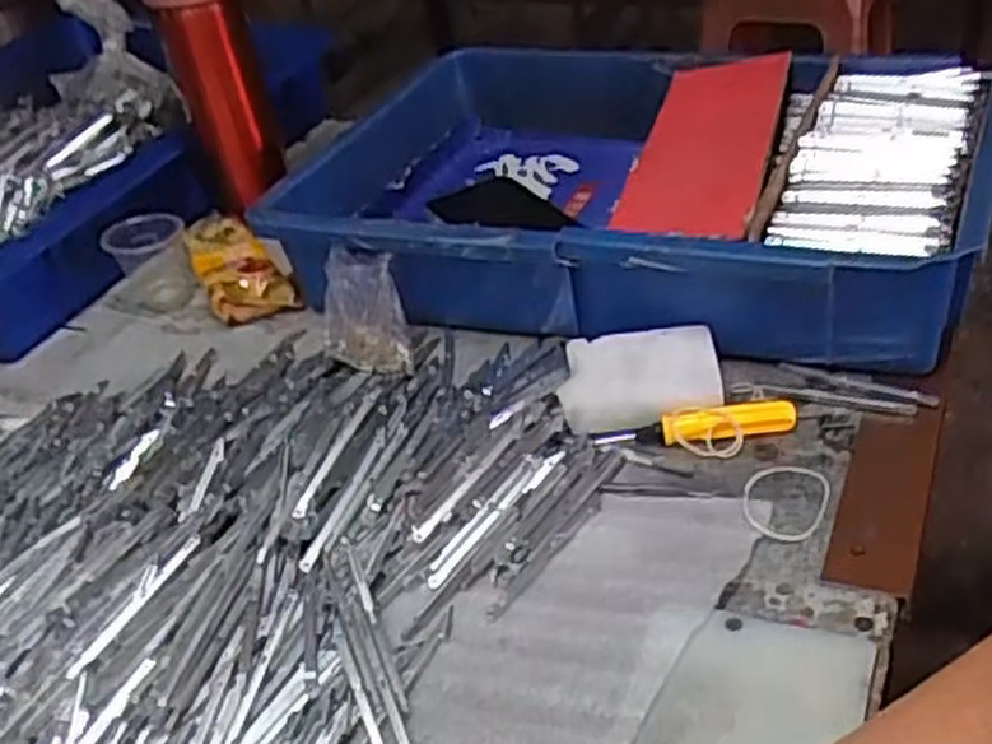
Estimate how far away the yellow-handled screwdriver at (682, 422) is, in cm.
52.7
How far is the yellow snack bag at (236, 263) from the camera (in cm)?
69.0
